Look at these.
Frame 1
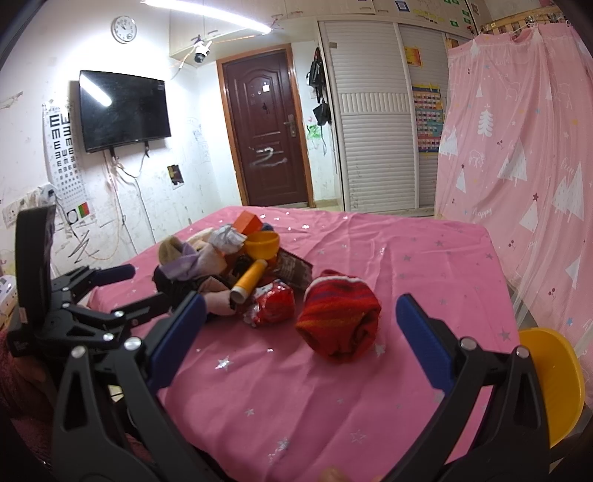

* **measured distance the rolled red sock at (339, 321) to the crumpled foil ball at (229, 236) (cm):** 14.7
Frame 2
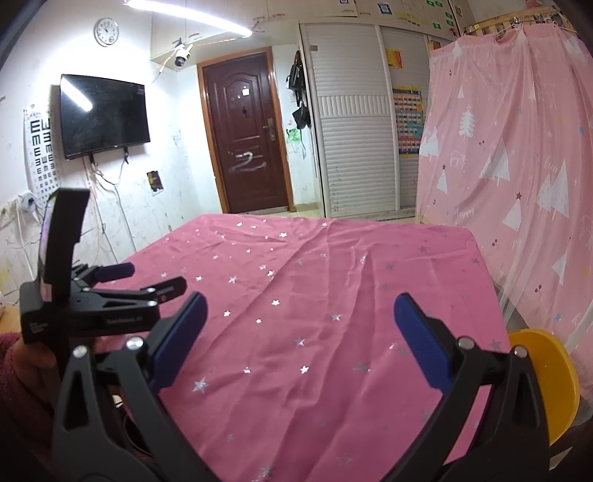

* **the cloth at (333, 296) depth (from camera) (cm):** 22.2
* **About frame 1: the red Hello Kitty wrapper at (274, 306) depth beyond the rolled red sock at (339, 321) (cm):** 3.3
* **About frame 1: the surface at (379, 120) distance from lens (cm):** 177.4
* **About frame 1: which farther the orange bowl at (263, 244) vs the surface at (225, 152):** surface at (225, 152)
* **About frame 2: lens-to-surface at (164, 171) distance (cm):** 190.5
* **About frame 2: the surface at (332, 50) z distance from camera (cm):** 153.2
